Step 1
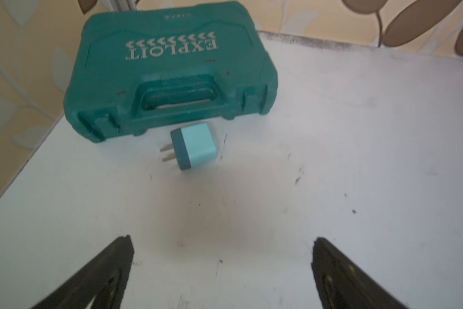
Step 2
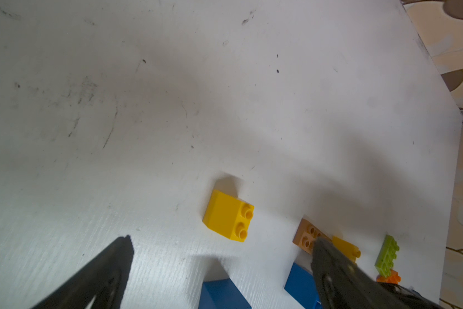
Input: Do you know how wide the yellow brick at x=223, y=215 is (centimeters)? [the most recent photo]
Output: That'd be about 4.1 cm.
